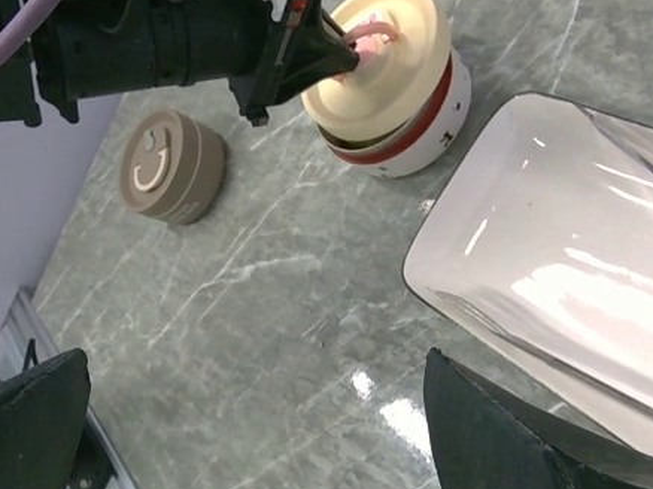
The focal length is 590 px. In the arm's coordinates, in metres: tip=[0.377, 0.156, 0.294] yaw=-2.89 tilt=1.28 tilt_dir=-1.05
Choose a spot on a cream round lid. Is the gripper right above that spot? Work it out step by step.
Cream round lid: pixel (363, 105)
Spot straight below the gripper: (586, 426)
Offset right in the image ~ -0.091 m
Offset up in the image ~ 0.223 m
Image right, in the arm's axes = (cos(yaw), sin(yaw)) = (cos(-2.89), sin(-2.89)) = (-0.969, -0.249)
Image up, in the arm's axes = (-sin(yaw), cos(yaw)) = (0.249, -0.969)
Move = offset right * image right + offset up * image up = -0.091 * (-0.969, -0.249) + 0.223 * (0.249, -0.969) = (0.144, -0.193) m
Target = tip + move = (0.377, 0.156) + (0.144, -0.193) = (0.521, -0.037) m
Length of the move = sqrt(0.144**2 + (-0.193)**2) = 0.241 m
Lined up (within 0.02 m)? 0.241 >= 0.02, so no
